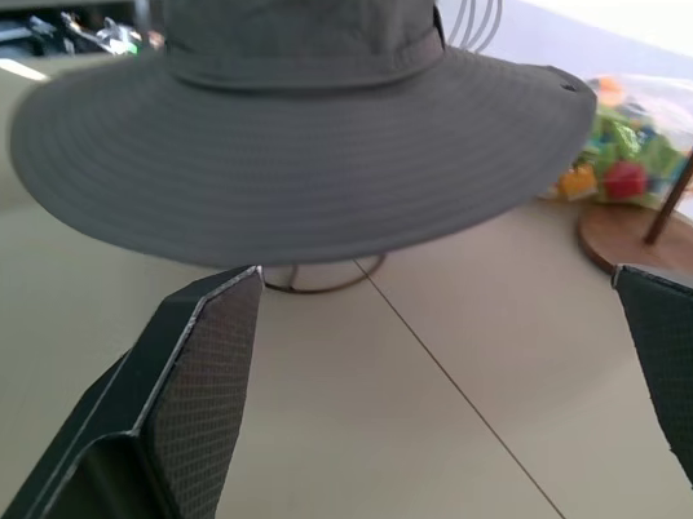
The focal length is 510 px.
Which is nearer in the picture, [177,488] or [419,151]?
[177,488]

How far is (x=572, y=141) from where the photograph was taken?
21.4cm

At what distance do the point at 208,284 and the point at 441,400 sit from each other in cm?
28.0

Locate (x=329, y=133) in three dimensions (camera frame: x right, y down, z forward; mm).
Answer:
(-7, -50, 203)

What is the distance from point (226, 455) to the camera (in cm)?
8.1

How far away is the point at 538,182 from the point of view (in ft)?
0.637

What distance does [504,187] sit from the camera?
0.191 meters

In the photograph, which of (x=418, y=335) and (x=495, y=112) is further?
(x=418, y=335)

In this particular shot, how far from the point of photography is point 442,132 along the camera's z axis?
8.30 inches

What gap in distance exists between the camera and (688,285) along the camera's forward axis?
7.8cm

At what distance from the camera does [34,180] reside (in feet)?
0.630

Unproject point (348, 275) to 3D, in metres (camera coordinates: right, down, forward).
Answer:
(0.002, 0.013, 0.418)

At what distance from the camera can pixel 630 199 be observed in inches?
20.31

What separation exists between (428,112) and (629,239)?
0.351 meters

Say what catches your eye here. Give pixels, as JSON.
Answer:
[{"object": "hat stand", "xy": [334, 278]}]

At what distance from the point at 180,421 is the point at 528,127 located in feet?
0.652

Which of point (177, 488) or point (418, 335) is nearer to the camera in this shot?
point (177, 488)

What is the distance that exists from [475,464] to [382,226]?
195mm
